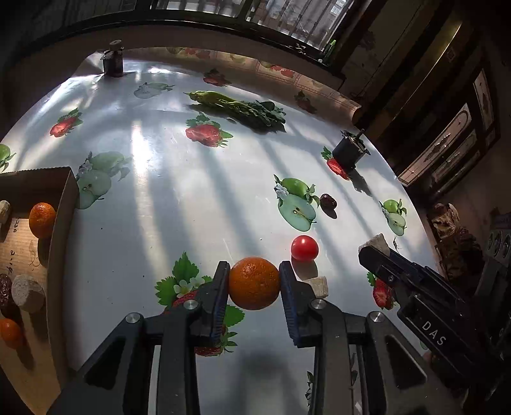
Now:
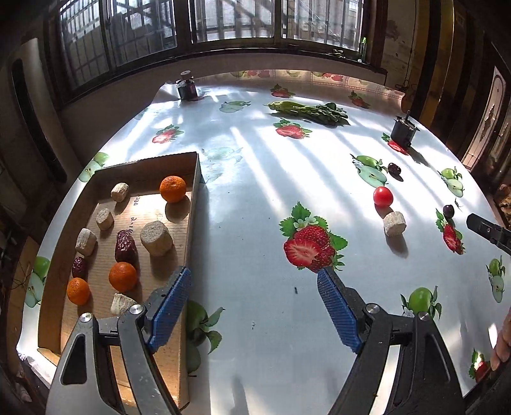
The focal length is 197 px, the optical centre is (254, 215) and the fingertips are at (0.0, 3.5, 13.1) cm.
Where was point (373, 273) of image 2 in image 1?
[272, 355]
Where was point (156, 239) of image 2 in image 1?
[24, 302]
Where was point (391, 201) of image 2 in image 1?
[315, 255]
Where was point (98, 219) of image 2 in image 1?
out of view
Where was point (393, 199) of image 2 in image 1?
[318, 251]
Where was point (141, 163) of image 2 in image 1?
[20, 176]
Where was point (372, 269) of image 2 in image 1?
[272, 350]
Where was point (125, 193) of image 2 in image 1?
[7, 214]
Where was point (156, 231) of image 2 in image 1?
[23, 291]
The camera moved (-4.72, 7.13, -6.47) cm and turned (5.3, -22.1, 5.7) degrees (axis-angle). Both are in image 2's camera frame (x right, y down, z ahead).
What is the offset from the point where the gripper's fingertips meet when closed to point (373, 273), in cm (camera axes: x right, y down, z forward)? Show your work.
In image 1: (272, 355)
Lens distortion: too large to triangulate
Depth ≈ 18.3 cm
Right of the camera ≈ 13.1 cm
Down from the camera ≈ 6.4 cm
From the fingertips = (right, down, depth) - fingertips = (13.1, 6.4, 18.3) - (0.0, 3.5, 13.1) = (13.1, 2.9, 5.2) cm
Between the fingers? no
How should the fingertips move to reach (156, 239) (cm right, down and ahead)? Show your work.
In image 1: (24, 302)
Lens distortion: too large to triangulate
Depth ≈ 17.7 cm
Right of the camera ≈ -9.8 cm
Down from the camera ≈ 2.5 cm
From the fingertips = (right, down, depth) - fingertips = (-9.8, 2.5, 17.7) - (0.0, 3.5, 13.1) = (-9.8, -1.0, 4.6) cm
Between the fingers? no
